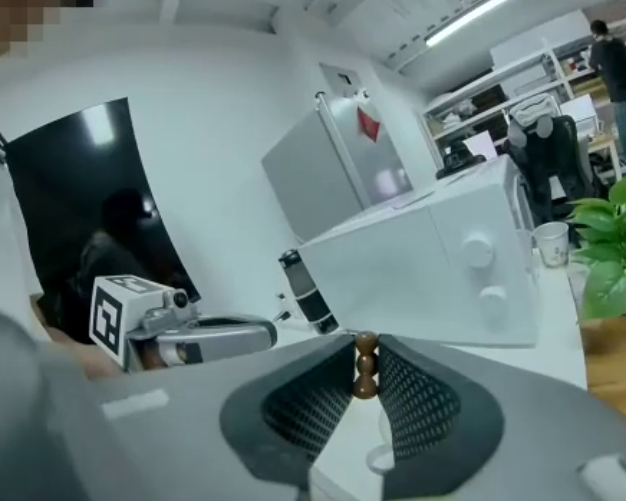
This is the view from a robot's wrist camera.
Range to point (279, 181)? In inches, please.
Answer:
45.8 inches.
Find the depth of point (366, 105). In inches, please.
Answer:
37.3 inches.
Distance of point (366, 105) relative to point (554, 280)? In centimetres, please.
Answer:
108.9 centimetres.
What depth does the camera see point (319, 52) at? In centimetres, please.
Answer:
141.1 centimetres.
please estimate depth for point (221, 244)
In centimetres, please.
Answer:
107.9 centimetres.
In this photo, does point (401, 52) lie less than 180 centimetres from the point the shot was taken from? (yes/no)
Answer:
No.
